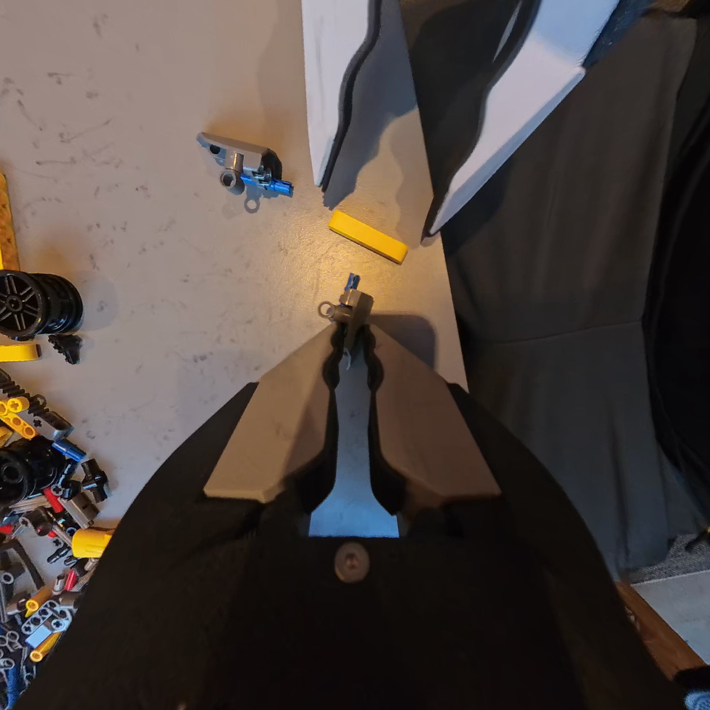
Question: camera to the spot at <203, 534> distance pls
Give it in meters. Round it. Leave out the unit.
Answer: 0.06

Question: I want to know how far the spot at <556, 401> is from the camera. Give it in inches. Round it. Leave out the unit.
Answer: 9

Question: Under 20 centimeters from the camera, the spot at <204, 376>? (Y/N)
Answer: Y

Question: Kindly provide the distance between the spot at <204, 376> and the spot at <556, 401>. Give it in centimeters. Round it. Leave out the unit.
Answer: 25

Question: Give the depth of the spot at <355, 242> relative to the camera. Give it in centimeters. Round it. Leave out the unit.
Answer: 15

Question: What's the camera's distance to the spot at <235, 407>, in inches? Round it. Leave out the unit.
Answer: 3

